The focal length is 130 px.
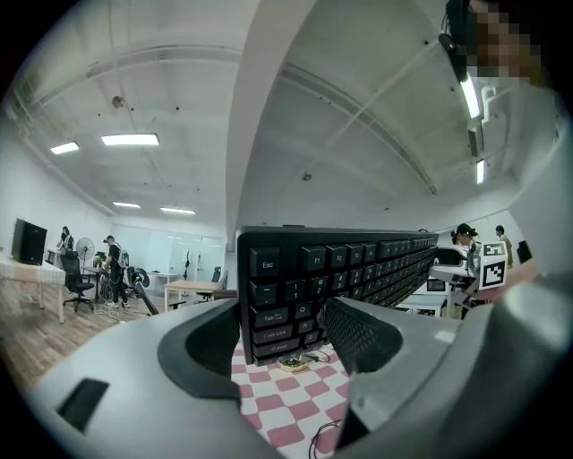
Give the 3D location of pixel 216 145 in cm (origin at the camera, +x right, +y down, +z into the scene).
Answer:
(-161.8, -201.5, 272.8)

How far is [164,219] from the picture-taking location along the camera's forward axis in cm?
460.2

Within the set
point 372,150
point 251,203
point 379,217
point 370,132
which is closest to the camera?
point 370,132

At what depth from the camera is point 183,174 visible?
3.53 meters

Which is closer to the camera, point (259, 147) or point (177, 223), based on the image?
point (259, 147)

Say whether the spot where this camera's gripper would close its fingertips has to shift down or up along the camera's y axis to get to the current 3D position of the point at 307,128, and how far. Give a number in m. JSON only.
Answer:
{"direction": "up", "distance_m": 1.825}

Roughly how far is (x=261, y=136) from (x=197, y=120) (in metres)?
1.43

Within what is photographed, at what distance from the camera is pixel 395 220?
4.60 m

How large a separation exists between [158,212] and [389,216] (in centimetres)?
994.4

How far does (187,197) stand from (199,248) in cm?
211.5

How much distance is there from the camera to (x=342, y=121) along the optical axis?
6.022 feet

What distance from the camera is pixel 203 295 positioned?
339.2 cm

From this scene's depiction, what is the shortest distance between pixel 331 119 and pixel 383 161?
177.2cm

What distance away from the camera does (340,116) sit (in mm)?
1755

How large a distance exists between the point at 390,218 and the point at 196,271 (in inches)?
314.90

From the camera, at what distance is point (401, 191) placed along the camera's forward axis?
3598mm

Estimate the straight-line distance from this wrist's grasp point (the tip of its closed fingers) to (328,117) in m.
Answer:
2.65

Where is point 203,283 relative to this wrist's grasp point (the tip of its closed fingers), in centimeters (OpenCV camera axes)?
(-191.5, 120.2, 271.6)

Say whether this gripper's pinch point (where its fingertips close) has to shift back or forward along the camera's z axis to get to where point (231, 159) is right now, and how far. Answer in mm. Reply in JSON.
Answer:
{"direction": "forward", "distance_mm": 1083}

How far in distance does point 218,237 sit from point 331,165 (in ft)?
16.46

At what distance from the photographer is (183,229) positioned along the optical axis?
489.4cm

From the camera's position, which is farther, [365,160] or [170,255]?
[170,255]

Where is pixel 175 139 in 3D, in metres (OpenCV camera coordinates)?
(-2.517, -2.118, 2.304)

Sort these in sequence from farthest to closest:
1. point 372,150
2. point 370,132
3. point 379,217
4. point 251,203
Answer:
1. point 379,217
2. point 251,203
3. point 372,150
4. point 370,132

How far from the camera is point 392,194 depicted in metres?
3.78

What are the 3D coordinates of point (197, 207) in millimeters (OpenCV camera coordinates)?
(-3752, -996, 5255)

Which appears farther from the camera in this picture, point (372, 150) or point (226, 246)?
point (226, 246)
